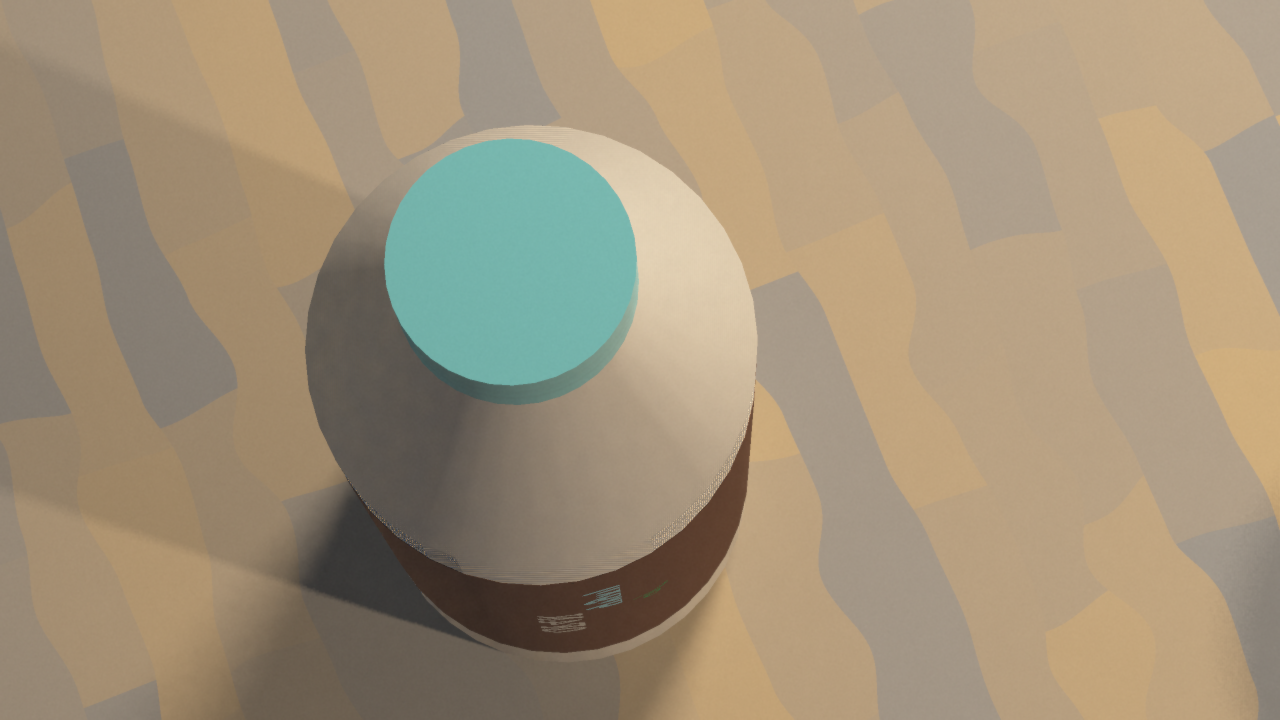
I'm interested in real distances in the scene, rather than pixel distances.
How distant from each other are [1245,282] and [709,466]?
0.512ft

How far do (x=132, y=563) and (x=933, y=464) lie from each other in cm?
13.3

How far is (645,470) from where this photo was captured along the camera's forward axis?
0.448 meters

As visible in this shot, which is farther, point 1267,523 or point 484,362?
point 1267,523

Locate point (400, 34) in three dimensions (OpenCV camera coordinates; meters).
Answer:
(-0.041, -0.055, 0.592)

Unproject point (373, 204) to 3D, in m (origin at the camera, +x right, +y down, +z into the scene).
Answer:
(-0.035, -0.021, 0.462)

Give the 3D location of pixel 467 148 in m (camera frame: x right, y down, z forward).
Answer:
(-0.021, -0.025, 0.416)

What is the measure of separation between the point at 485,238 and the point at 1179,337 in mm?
198

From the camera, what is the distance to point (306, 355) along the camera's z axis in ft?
1.518

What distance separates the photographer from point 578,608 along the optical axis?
502 millimetres

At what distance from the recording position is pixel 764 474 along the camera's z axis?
1.890 feet

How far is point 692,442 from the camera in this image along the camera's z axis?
0.452 meters

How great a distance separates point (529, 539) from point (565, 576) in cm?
1.7

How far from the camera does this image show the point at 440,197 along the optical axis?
0.415 metres

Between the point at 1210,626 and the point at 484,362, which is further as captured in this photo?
the point at 1210,626

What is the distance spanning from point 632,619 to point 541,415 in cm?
10.7

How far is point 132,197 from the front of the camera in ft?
1.926

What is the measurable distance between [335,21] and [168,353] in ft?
0.208

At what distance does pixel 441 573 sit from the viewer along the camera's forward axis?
48.6cm

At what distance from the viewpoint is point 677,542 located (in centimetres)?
48.2
